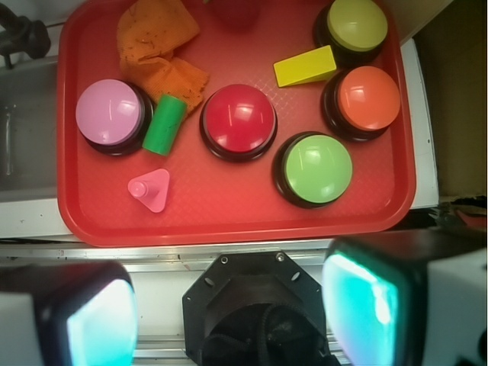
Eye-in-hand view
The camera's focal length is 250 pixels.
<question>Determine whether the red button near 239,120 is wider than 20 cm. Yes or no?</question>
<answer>no</answer>
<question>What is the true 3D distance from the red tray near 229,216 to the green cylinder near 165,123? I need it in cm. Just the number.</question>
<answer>12.6</answer>
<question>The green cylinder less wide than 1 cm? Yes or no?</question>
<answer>no</answer>
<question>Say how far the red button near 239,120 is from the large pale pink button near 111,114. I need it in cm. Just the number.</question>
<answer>13.4</answer>
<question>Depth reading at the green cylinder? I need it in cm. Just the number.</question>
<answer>26.4</answer>
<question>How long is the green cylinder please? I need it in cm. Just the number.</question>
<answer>6.3</answer>
